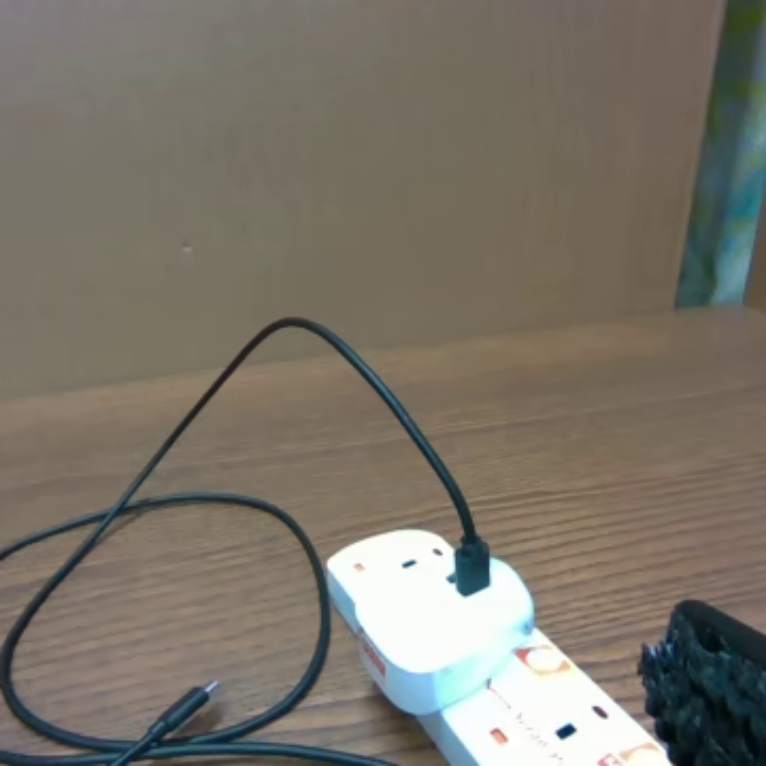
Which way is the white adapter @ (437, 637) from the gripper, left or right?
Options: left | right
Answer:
right
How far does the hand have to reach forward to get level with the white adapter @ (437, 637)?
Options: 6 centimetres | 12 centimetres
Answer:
12 centimetres
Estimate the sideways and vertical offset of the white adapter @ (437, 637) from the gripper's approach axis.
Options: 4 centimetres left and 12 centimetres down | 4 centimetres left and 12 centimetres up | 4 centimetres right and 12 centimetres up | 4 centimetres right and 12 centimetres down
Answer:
4 centimetres right and 12 centimetres down
